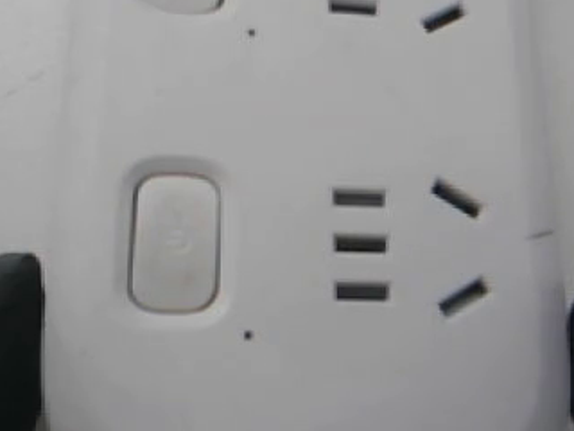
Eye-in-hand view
Looking at the image, how far left or right of the fingertips is the strip at (309, 87), in cm? Just the number. Count right as positive.
-0.1

Is moving up or moving down in the wrist cam view what aims the gripper at the strip at (309, 87)?
up

Forward gap along the gripper's pointing direction between gripper tips and the strip at (309, 87), in cm? Just the number.
1.6

